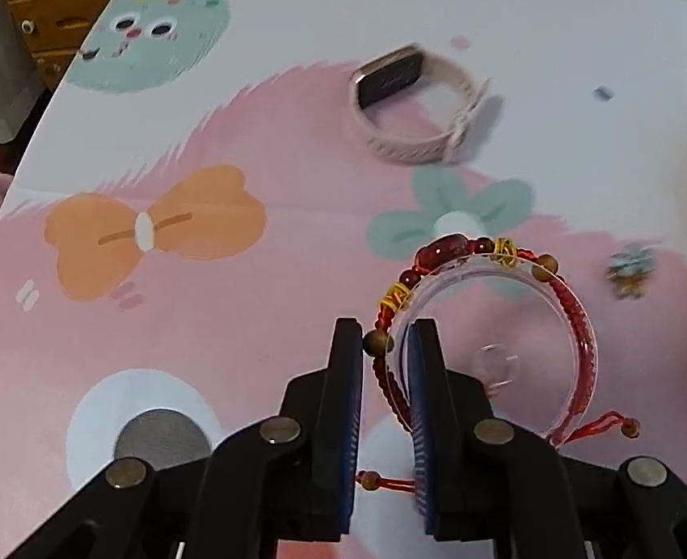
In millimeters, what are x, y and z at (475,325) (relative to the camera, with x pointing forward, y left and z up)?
(191, -52, -19)

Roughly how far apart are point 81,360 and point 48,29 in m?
1.011

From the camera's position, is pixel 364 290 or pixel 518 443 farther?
pixel 364 290

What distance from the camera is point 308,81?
25.0 centimetres

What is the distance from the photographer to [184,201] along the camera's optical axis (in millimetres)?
219

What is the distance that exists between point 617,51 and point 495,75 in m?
0.100

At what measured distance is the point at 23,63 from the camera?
0.955 metres

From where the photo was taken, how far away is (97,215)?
217 millimetres

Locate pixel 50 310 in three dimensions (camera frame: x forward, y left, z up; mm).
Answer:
(196, 131, -18)

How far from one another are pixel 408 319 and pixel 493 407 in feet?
0.233

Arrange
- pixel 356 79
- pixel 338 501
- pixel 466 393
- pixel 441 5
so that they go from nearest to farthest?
1. pixel 338 501
2. pixel 466 393
3. pixel 356 79
4. pixel 441 5

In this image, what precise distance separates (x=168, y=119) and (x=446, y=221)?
15.2cm

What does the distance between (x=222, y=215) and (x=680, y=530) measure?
20.1 centimetres

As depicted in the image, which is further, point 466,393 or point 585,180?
point 585,180

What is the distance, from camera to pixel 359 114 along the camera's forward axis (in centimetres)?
21.7

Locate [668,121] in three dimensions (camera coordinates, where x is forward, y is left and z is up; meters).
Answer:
(0.237, -0.192, 0.088)

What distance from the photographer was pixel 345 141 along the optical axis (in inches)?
9.11

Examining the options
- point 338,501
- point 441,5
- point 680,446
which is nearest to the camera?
point 338,501

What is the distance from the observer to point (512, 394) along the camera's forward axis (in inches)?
7.02

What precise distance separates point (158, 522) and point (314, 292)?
0.134 metres

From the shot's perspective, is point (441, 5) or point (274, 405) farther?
point (441, 5)

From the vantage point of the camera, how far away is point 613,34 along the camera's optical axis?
0.272 m

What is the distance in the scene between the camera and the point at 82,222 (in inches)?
8.46
